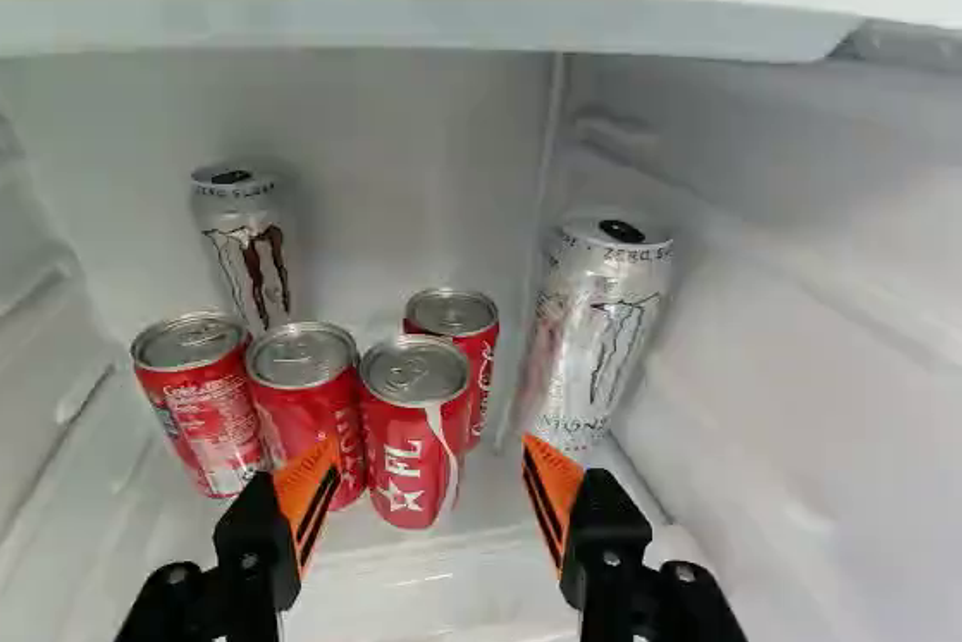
[INFO] camera range to the tall silver can at (604, 260) (cm): 19.3
[INFO] camera range to the red can at (417, 401) (cm): 18.5
[INFO] width across the red can at (417, 401) (cm): 5.0
